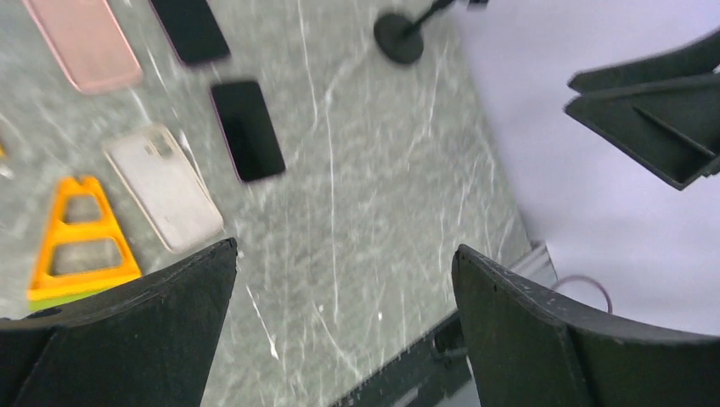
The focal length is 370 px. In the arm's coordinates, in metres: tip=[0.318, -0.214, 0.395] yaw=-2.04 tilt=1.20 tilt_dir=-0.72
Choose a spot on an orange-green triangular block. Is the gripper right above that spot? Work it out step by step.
Orange-green triangular block: at (53, 290)
Going straight down, the gripper lands at: (198, 278)
Gap right in the picture ≈ -0.139 m
Gap up in the picture ≈ -0.018 m
Picture right, in the arm's axes = (cos(yaw), sin(yaw)) = (cos(-2.04), sin(-2.04)) = (-0.452, -0.892)
Picture up, in the arm's axes = (-sin(yaw), cos(yaw)) = (0.892, -0.452)
Move = gap right × picture right + gap up × picture up = -0.139 × (-0.452, -0.892) + (-0.018) × (0.892, -0.452) = (0.047, 0.132) m
Goal = tip + move = (0.318, -0.214) + (0.047, 0.132) = (0.365, -0.082) m
Length of the move = √(0.047² + 0.132²) = 0.140 m
Lined up (within 0.02 m)? 0.140 ≥ 0.02, so no
